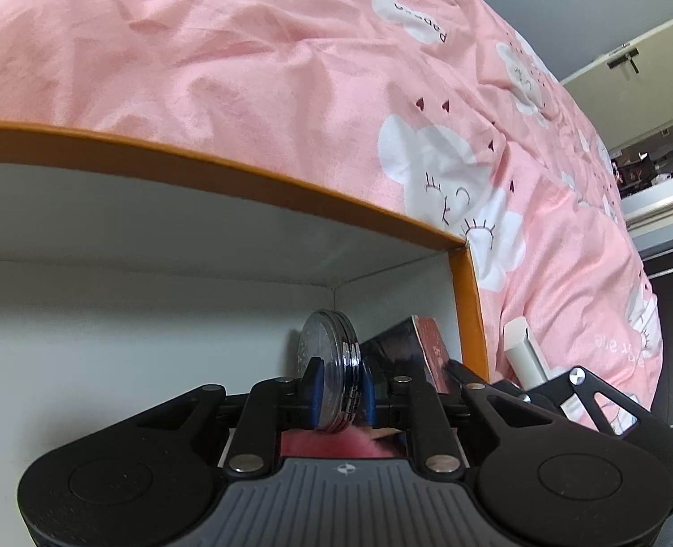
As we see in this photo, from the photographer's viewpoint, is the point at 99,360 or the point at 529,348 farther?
the point at 529,348

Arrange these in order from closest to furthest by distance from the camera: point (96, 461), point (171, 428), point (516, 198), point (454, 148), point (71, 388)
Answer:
point (96, 461), point (171, 428), point (71, 388), point (454, 148), point (516, 198)

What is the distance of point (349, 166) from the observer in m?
0.248

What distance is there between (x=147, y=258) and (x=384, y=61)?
271 millimetres

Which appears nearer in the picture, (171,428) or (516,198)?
(171,428)

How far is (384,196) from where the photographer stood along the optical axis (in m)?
0.253

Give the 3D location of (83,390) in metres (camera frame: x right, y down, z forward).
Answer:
(-0.124, 0.055, 0.121)

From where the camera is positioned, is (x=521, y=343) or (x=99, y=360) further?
(x=521, y=343)

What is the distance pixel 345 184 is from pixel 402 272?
0.085m

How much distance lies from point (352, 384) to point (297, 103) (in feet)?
0.650

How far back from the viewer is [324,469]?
59 mm

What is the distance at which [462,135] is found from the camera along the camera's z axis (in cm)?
31.5

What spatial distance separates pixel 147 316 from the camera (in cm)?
15.6

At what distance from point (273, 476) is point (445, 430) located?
42 mm

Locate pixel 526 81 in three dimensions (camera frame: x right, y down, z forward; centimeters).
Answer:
(42.1, -43.8, 57.1)

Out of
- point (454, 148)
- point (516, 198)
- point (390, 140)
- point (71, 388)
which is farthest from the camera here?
point (516, 198)

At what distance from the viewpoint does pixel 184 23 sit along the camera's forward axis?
0.188 metres

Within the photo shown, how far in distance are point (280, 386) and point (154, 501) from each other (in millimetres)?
61

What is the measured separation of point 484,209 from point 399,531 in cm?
36.5

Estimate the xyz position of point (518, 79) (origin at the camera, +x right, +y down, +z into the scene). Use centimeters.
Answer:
(38.4, -42.1, 54.8)

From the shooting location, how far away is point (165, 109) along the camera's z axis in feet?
0.563

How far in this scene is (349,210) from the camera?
12.7cm

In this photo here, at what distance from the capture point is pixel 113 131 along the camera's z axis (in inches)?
5.78
